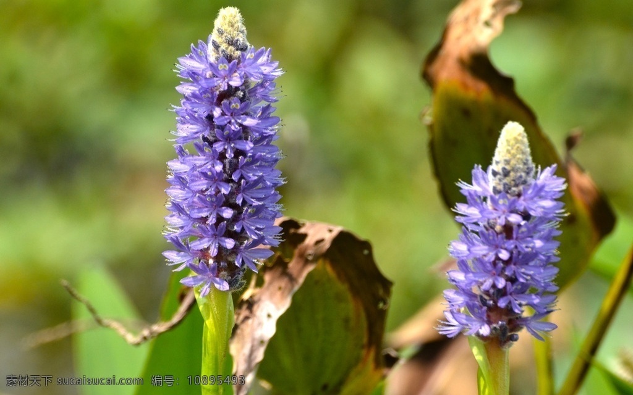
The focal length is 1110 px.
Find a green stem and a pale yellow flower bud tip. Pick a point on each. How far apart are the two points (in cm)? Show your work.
Green stem: pixel (216, 342), depth ≈ 40.2 cm
Pale yellow flower bud tip: pixel (511, 161), depth ≈ 37.4 cm
Gap across the image ≈ 12.1 cm
Depth gap = 40.2 - 37.4 = 2.8 cm
Total distance = √(gap across the image² + depth gap²) = √(12.1² + 2.8²) = 12.4 cm
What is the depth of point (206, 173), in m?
0.392
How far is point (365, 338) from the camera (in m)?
0.466
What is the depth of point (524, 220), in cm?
37.8
